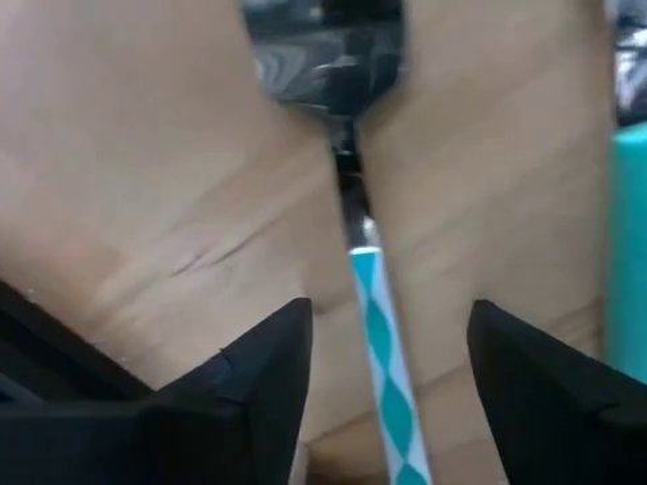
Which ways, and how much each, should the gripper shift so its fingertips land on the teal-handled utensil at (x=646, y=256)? Head 4.8 cm right, 2.4 cm up and 1.5 cm back.
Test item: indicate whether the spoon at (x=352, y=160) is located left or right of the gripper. For the spoon at (x=352, y=160), it's left.
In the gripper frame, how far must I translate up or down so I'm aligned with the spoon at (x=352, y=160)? Approximately 4.2 cm up.
